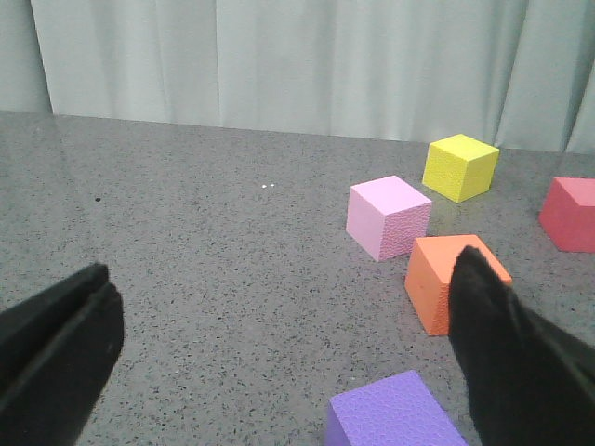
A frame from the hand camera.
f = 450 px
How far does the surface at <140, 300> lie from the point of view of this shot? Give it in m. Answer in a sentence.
The estimated depth of the surface at <140, 300> from the camera is 0.415m.
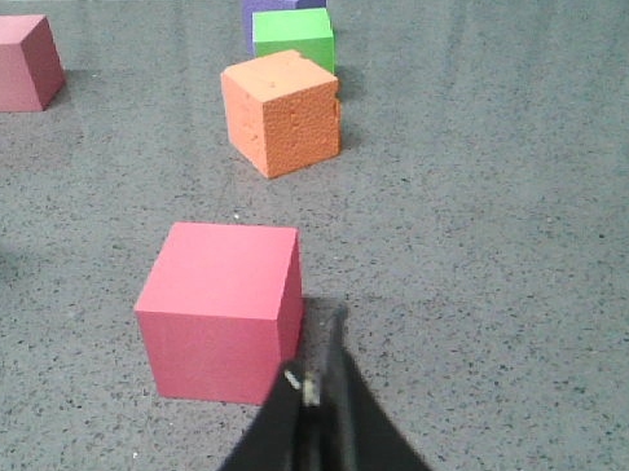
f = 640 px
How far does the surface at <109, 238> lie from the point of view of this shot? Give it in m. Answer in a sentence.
The estimated depth of the surface at <109, 238> from the camera is 0.400m.
